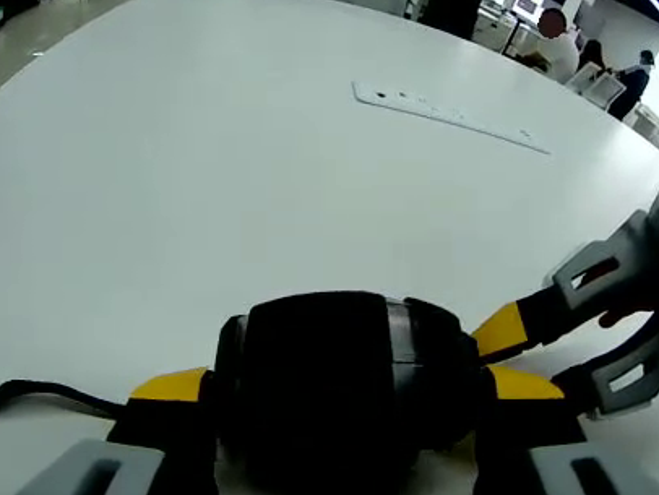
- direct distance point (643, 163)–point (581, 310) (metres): 1.04
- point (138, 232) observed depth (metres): 0.18
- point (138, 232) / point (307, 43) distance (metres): 0.40
